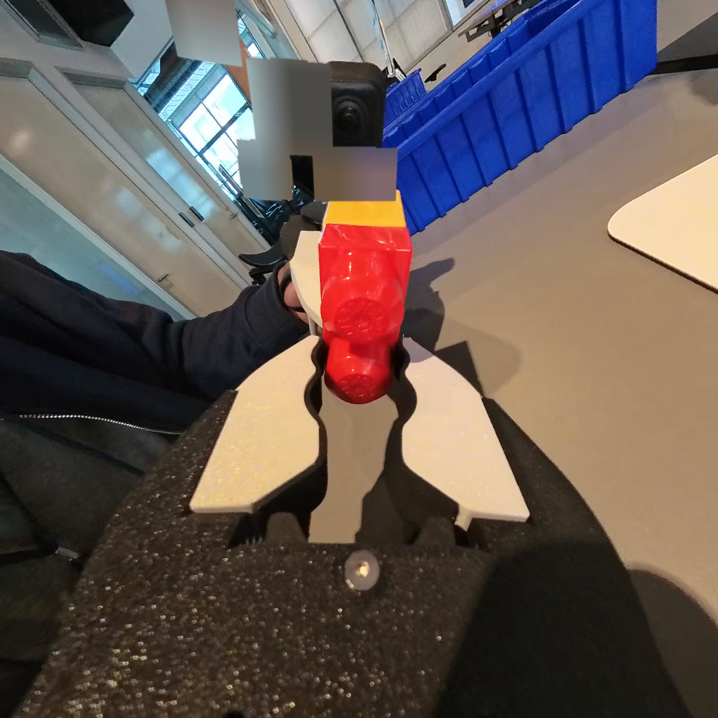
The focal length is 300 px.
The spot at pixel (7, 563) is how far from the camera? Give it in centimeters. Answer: 20.5 cm
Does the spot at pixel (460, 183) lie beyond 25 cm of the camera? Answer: Yes
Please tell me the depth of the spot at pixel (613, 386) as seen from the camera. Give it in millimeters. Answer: 149 mm
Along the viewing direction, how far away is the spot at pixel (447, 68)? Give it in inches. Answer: 170.8 in
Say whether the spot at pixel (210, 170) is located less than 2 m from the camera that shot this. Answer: No
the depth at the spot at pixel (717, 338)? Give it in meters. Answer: 0.137 m
